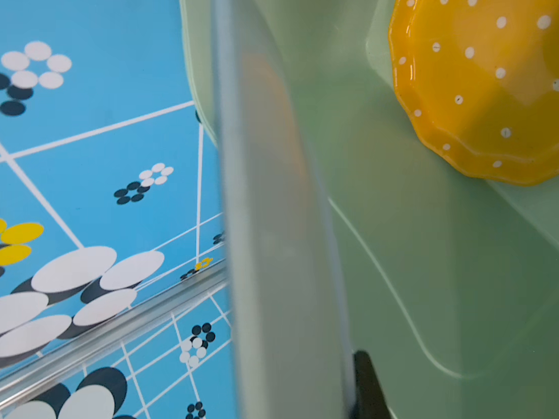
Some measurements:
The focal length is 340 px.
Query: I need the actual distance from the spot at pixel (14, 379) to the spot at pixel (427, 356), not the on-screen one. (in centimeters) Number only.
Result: 66.1
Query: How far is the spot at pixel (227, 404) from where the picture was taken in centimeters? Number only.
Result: 66.1
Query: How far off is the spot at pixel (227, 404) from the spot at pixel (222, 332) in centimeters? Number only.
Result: 11.6
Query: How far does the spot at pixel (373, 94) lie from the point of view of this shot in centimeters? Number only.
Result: 32.7
